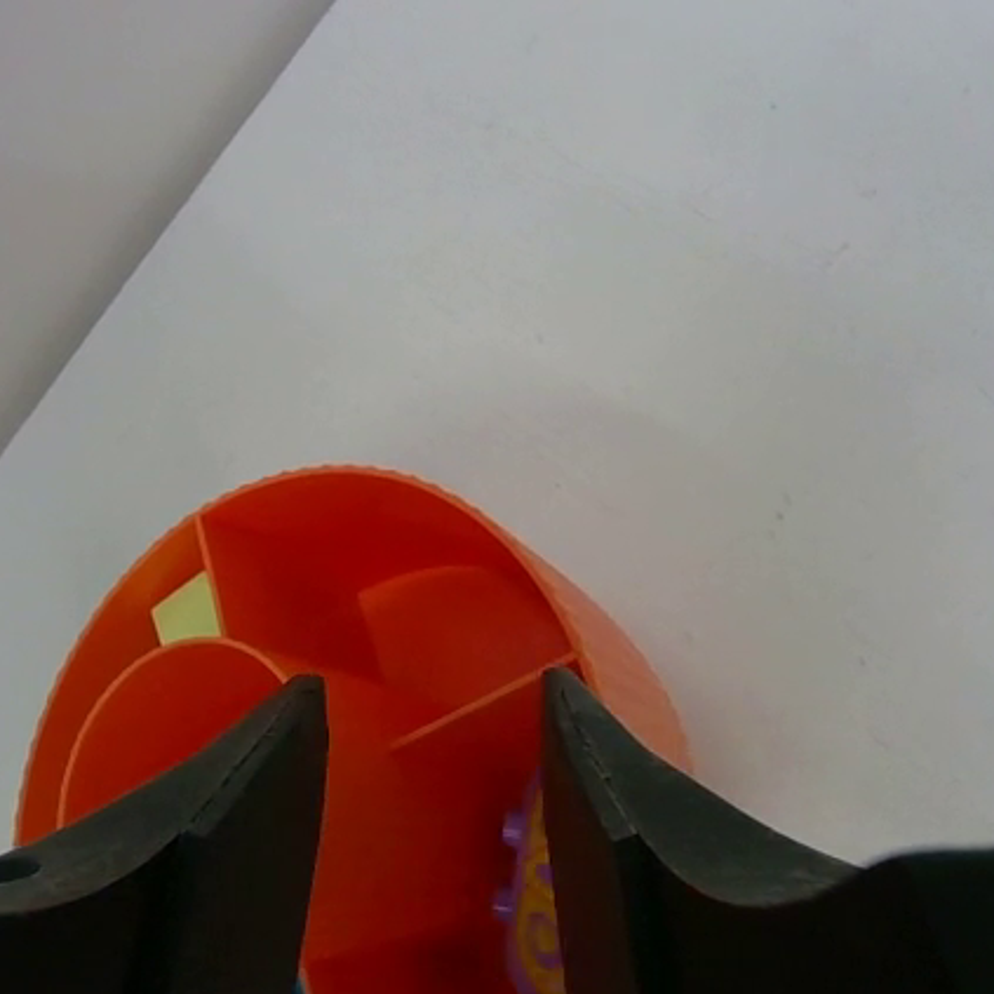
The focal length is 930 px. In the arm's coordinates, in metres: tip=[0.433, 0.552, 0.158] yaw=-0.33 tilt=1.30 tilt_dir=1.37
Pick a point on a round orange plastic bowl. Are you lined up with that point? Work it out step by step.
Round orange plastic bowl: at (358, 576)
Spot straight below the gripper: (505, 727)
Gap right in the image ≈ -0.065 m
Gap up in the image ≈ 0.060 m
Image right, in the arm's axes = (cos(yaw), sin(yaw)) = (cos(-0.33), sin(-0.33)) = (0.946, -0.324)
Image up, in the arm's axes = (-sin(yaw), cos(yaw)) = (0.324, 0.946)
Move = gap right * image right + gap up * image up = -0.065 * (0.946, -0.324) + 0.060 * (0.324, 0.946) = (-0.042, 0.078) m
Target = tip + move = (0.433, 0.552) + (-0.042, 0.078) = (0.391, 0.630) m
Distance to move = sqrt((-0.042)^2 + 0.078^2) = 0.089 m
Lined up (within 0.02 m)? 0.089 >= 0.02, so no
